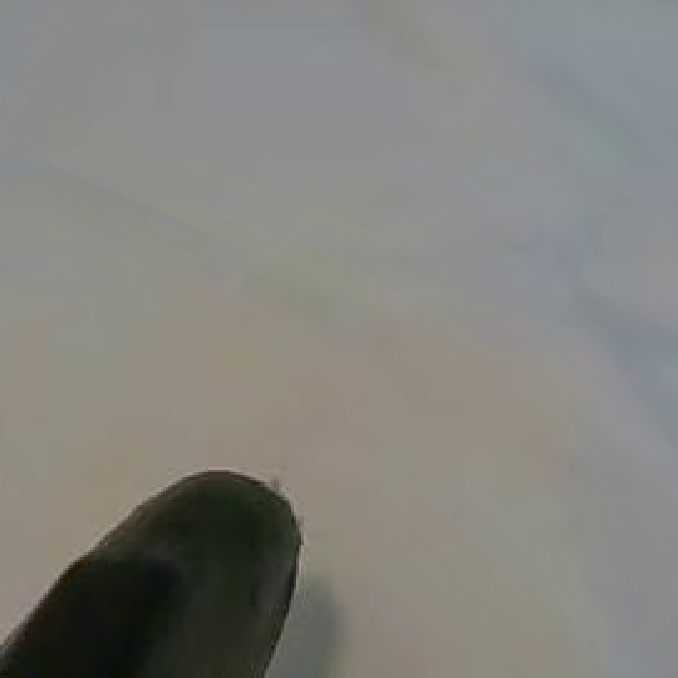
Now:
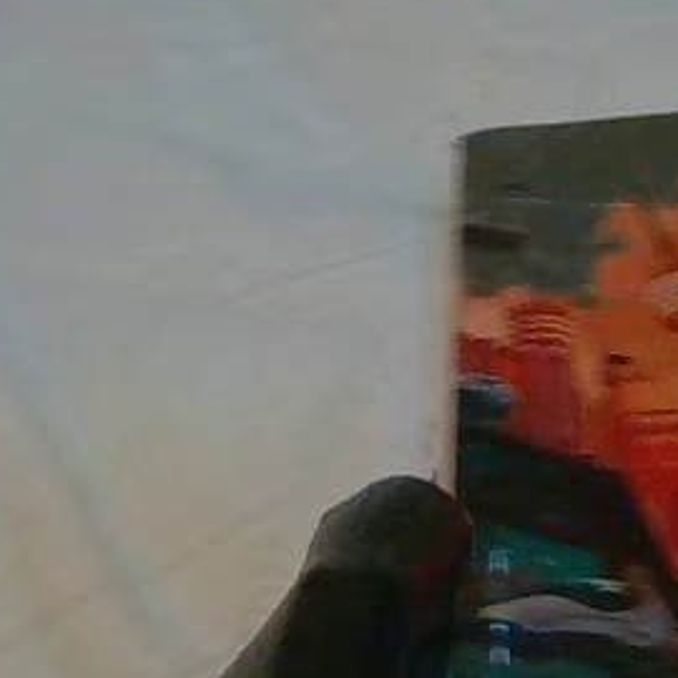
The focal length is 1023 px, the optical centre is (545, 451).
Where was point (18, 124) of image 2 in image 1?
out of view
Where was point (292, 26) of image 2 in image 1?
out of view
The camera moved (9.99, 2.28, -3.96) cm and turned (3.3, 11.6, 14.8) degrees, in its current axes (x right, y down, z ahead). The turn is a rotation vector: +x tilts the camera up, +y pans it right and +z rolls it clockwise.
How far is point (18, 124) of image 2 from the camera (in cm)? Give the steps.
In image 1: out of view, so can't triangulate
Depth ≈ 23.4 cm
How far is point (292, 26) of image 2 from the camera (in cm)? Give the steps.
In image 1: out of view, so can't triangulate
Depth ≈ 25.8 cm
